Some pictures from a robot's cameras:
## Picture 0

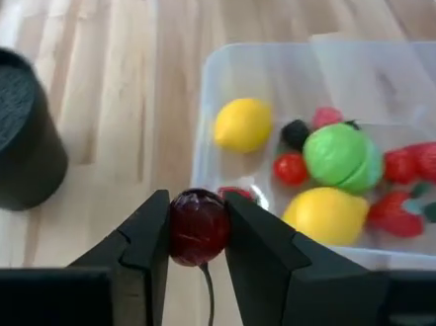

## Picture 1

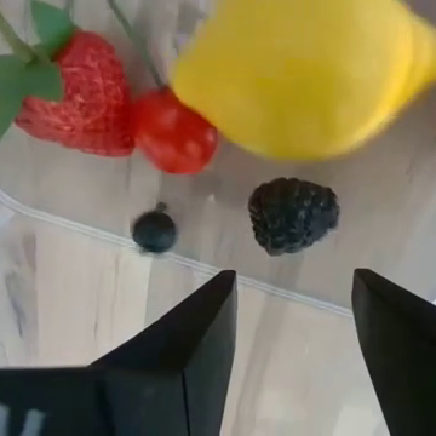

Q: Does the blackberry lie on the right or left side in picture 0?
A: right
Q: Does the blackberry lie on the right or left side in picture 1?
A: right
